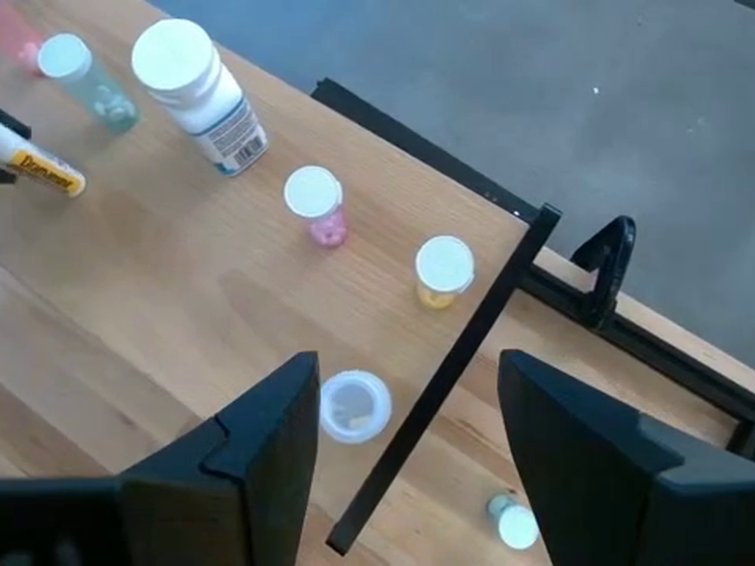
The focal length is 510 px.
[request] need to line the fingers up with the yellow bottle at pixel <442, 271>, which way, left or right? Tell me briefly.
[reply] That's right.
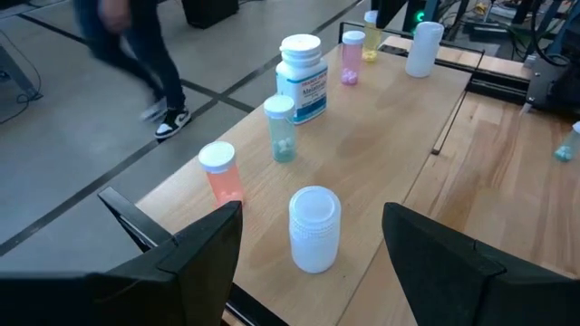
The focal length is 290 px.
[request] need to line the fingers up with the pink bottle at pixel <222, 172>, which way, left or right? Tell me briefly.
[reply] That's left.
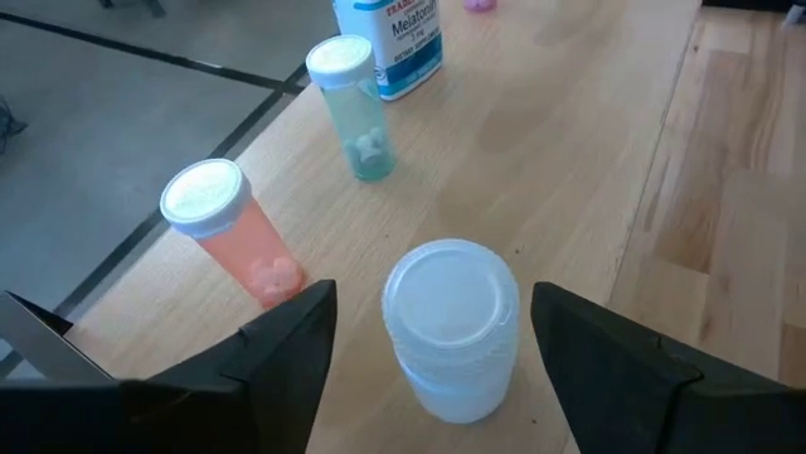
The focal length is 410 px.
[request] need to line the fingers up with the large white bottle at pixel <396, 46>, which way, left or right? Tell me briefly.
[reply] That's left.
